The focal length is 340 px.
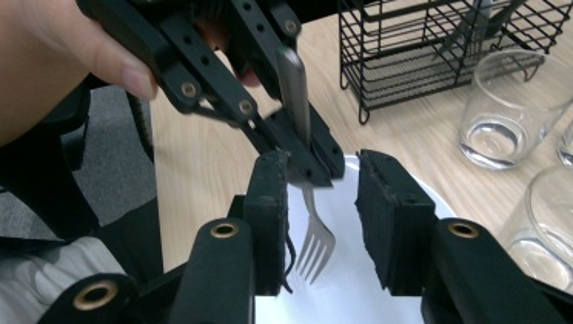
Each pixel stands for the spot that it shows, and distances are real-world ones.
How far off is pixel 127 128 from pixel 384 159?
1.43m

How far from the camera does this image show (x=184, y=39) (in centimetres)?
12.6

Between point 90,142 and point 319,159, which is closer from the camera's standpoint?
point 319,159

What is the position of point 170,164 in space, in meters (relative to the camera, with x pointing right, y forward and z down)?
(-0.127, 0.368, 0.002)

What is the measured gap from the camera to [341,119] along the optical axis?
14.66 inches

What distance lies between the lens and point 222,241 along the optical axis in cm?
6.6

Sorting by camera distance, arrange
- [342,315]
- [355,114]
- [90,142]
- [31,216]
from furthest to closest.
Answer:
1. [90,142]
2. [31,216]
3. [355,114]
4. [342,315]

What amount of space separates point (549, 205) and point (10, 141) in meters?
0.44

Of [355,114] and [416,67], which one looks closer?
[355,114]

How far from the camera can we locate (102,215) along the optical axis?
111.0cm

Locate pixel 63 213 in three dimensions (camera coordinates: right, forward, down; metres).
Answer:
(-0.294, 0.448, 0.068)

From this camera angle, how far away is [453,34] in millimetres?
343

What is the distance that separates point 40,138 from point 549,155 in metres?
0.51

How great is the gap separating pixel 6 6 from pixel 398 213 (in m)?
0.24

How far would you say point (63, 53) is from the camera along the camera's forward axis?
20.2cm

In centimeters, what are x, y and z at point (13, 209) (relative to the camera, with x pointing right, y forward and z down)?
(-90.2, 112.0, 15.5)

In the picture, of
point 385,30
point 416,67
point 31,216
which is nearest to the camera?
point 416,67

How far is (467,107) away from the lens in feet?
0.96

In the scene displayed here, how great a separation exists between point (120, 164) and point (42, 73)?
111.1cm

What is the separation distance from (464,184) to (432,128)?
0.234 feet

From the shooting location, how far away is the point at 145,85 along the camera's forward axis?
0.443ft

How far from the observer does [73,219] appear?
1.508 ft

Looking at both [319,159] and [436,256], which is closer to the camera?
[436,256]
